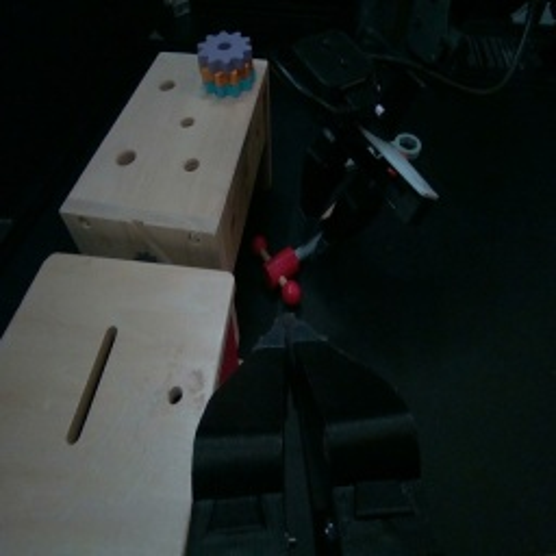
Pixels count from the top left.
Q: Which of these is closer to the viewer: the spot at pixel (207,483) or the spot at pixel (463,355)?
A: the spot at pixel (207,483)
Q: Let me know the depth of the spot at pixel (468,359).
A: roughly 12.3 inches
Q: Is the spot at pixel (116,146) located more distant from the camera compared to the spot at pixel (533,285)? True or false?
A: false
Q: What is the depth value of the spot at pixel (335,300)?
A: roughly 13.6 inches
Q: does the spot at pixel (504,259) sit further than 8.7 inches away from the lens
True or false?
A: true
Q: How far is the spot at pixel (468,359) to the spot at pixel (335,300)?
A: roughly 5.0 inches
